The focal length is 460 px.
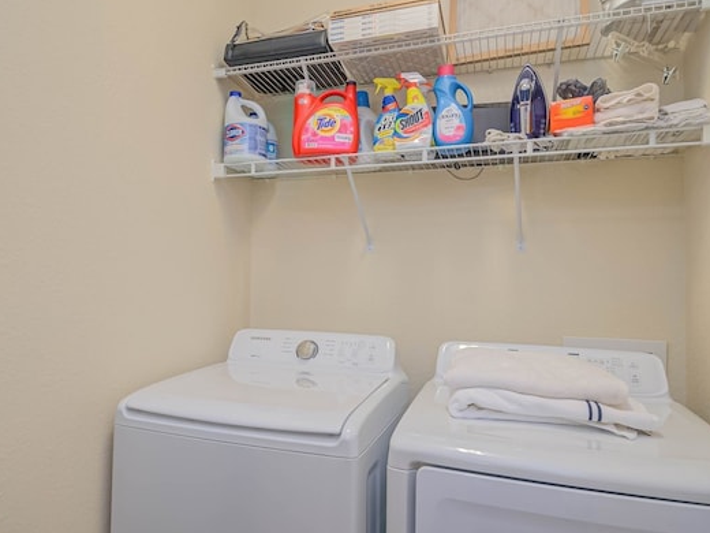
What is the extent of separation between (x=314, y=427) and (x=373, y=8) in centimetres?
136

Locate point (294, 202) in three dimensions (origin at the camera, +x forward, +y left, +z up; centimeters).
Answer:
(206, 28, 29)

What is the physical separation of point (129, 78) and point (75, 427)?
1.00m

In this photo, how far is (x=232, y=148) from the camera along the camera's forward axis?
1754 millimetres

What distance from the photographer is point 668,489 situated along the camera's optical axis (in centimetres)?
89

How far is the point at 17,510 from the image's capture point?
1042mm

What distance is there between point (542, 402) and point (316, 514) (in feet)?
1.93

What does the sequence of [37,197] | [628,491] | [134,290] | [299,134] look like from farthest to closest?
[299,134] → [134,290] → [37,197] → [628,491]

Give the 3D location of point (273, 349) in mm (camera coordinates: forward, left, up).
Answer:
(1734, 308, -310)

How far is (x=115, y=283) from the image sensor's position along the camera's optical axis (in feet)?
4.31

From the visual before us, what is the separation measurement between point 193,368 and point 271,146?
36.1 inches

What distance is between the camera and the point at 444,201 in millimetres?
1858

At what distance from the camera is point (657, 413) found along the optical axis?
1.29m

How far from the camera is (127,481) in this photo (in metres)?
1.22

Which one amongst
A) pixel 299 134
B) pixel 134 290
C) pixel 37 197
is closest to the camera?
pixel 37 197

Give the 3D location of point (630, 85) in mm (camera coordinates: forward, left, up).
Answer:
(1651, -962, 636)

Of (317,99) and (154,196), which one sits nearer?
(154,196)

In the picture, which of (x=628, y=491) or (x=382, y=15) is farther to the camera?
(x=382, y=15)

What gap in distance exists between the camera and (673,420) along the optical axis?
1.23m

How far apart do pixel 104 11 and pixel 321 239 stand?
1.12 m

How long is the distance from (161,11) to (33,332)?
1088mm

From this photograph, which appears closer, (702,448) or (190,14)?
(702,448)

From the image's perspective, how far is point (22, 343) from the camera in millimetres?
1039
